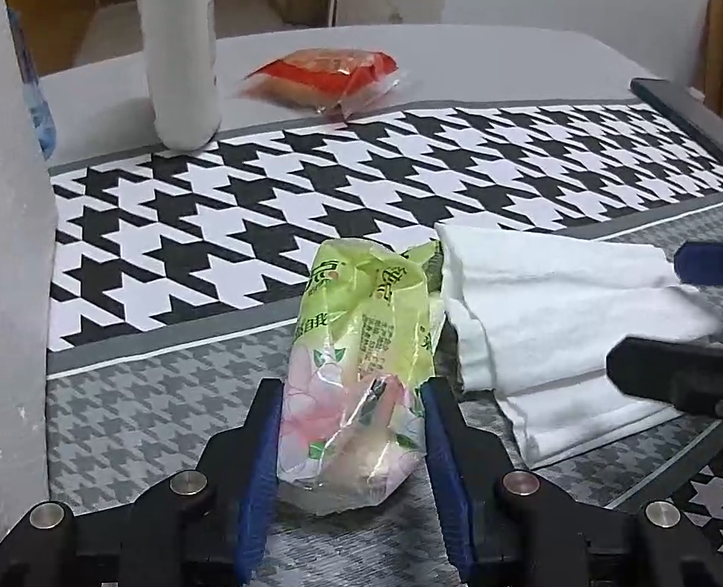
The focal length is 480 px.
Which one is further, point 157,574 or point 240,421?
point 240,421

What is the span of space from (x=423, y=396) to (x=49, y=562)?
0.091m

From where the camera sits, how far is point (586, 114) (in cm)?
30.8

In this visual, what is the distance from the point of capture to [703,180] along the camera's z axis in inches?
10.72

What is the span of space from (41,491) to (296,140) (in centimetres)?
20.1

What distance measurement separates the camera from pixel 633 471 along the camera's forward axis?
0.137 metres

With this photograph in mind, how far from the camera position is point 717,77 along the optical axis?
1.561m

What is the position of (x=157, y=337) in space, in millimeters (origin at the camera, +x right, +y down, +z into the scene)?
(-71, 16, 157)

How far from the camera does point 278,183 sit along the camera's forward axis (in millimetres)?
217

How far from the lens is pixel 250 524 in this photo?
7.5cm

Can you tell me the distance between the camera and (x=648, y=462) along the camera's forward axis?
139mm

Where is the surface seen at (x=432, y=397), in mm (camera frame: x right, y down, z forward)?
(17, 25, 113)

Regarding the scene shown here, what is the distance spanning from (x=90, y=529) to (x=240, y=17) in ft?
9.858

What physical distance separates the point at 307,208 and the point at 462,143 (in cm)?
10.5

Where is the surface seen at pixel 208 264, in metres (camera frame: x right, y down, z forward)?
(-0.059, -0.011, 0.181)

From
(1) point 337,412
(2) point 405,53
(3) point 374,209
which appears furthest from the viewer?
(2) point 405,53

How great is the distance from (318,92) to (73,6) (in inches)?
106.11

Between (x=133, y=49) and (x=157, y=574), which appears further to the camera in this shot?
(x=133, y=49)

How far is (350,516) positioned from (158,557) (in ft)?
0.242

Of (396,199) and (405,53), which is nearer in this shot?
(396,199)

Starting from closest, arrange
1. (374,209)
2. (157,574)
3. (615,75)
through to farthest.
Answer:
(157,574), (374,209), (615,75)

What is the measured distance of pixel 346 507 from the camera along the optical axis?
0.112 m

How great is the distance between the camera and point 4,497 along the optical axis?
0.277ft
